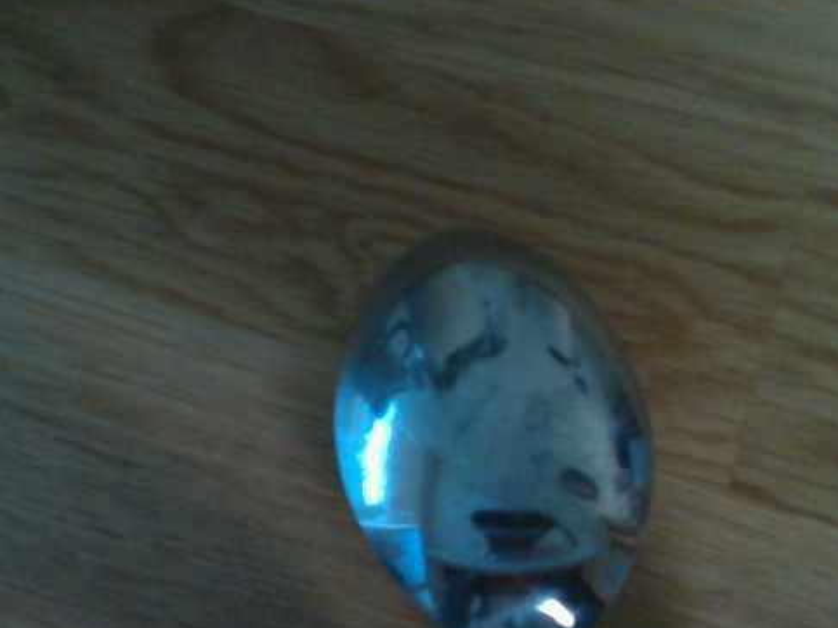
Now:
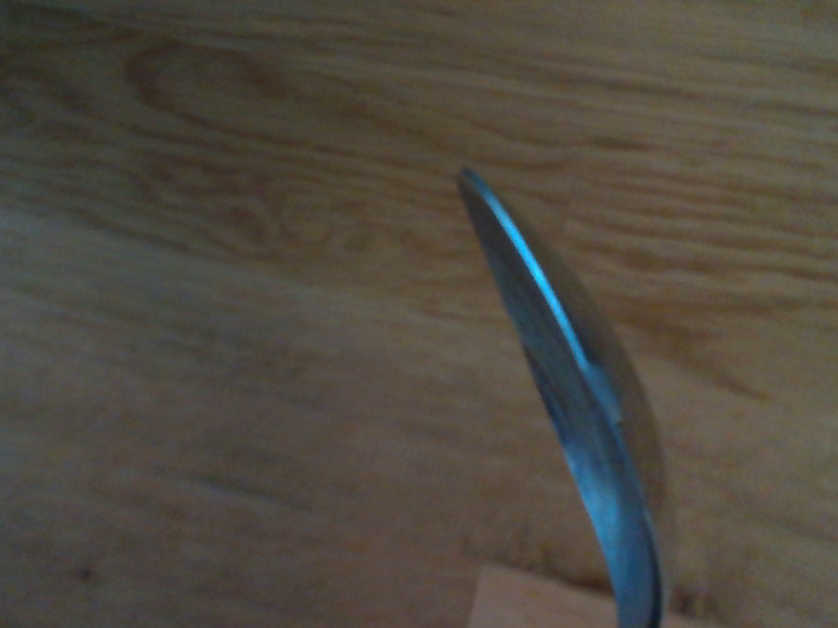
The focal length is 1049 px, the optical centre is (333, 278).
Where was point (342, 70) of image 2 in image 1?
[463, 68]
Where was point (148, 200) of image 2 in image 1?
[169, 236]
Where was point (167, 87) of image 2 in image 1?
[206, 74]
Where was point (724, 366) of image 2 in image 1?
out of view
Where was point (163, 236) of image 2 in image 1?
[189, 291]
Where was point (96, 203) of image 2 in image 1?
[91, 236]
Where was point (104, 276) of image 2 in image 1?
[97, 344]
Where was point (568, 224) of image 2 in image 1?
[779, 311]
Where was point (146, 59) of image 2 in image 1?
[178, 31]
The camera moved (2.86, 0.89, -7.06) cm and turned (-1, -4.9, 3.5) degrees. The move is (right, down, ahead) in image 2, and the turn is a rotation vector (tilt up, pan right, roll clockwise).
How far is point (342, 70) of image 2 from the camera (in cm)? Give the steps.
Same point in image 1: (463, 68)
Lens distortion: small
Corrected for the turn = (463, 68) rotated by (1, 4.9, -3.5) degrees = (542, 35)
Parallax in x = 542 - 342 = 200 px
Pixels from centre = 542 - 333 = 209 px
Depth = (focal length · move right - pixels from centre · move ahead) / parallax = (1049 · 2.86 - 209 · (-7.06)) / 200 = (3000.14 - (-1475.54)) / 200 = 4475.68 / 200 = 22.4 cm
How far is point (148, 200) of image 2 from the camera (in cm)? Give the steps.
Same point in image 1: (169, 236)
Lens distortion: small
Corrected for the turn = (169, 236) rotated by (1, 4.9, -3.5) degrees = (257, 225)
Parallax in x = 257 - 148 = 109 px
Pixels from centre = 257 - 333 = -76 px
Depth = (focal length · move right - pixels from centre · move ahead) / parallax = (1049 · 2.86 - (-76) · (-7.06)) / 109 = (3000.14 - 536.56) / 109 = 2463.58 / 109 = 22.6 cm
